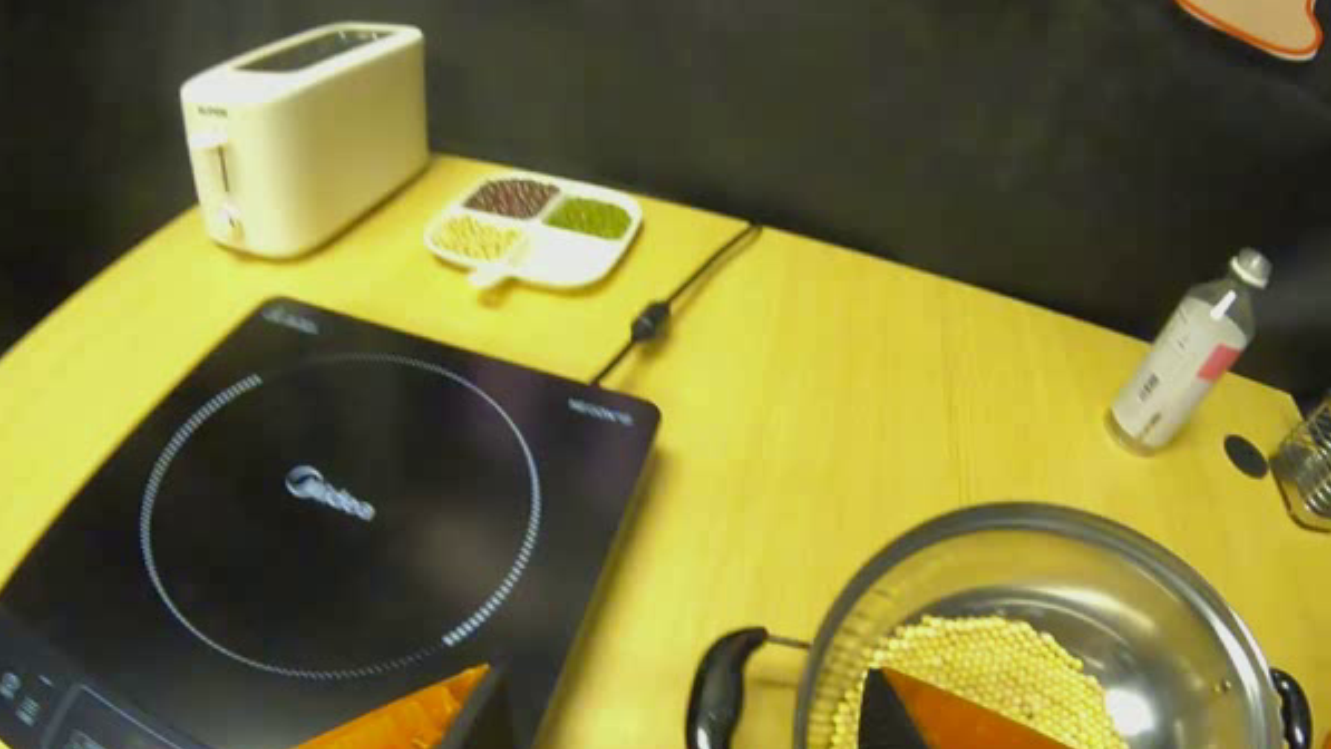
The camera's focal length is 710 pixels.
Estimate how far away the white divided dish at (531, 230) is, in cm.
58.9
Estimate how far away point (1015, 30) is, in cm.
43.6
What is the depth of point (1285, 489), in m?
0.433
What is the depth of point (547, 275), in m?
0.517
